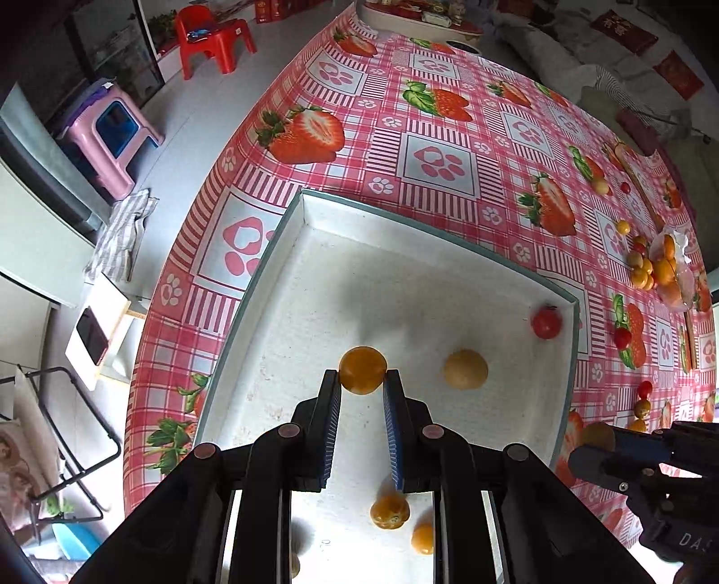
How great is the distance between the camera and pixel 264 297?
15.9 centimetres

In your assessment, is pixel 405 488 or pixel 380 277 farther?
pixel 380 277

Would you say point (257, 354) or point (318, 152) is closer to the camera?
point (257, 354)

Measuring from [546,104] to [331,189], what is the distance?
454mm

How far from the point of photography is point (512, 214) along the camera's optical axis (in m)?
0.214

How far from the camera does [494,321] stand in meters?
0.180

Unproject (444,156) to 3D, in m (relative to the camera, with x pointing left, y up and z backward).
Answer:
(-0.077, 0.141, -0.224)

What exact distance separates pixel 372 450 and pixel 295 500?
58 mm

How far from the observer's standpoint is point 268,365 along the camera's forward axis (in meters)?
0.157

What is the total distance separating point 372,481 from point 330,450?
8.5 centimetres

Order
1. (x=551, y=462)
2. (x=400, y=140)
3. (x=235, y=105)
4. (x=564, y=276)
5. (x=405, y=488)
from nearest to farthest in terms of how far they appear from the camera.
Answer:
(x=405, y=488) → (x=551, y=462) → (x=564, y=276) → (x=400, y=140) → (x=235, y=105)

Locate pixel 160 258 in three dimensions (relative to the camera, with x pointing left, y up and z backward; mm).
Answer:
(674, 162, -737)

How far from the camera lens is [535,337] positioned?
0.181 meters

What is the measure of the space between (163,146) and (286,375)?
1347 mm

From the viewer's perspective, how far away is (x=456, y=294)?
7.18 inches

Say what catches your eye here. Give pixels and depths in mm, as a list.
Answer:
- white tray (310,198): 159 mm
- red tomato (546,321): 169 mm
- pale fruit (465,369): 146 mm
- orange fruit (362,369): 115 mm

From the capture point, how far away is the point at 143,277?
71.1cm

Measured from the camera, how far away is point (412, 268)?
18.4 centimetres
